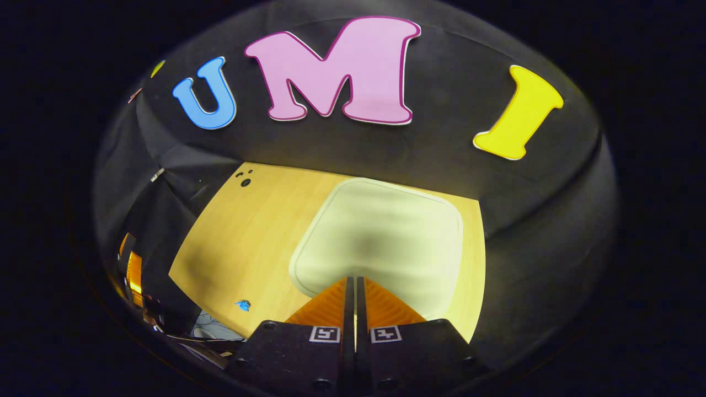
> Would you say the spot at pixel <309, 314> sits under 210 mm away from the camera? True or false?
True.
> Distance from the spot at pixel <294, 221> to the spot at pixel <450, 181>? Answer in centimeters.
52.3 cm.
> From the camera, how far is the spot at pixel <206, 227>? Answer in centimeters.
54.9 cm.
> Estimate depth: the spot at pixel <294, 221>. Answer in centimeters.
56.0 cm.
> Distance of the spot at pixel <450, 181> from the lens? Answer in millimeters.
502 mm.
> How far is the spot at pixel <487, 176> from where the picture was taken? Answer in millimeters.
402 mm.
